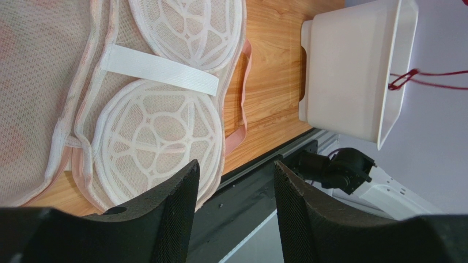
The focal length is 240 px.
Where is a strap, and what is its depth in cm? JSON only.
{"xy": [129, 62], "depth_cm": 20.6}
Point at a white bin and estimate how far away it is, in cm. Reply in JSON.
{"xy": [358, 37], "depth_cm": 40.4}
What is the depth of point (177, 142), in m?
0.283
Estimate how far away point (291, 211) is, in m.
0.096
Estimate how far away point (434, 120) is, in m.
0.628
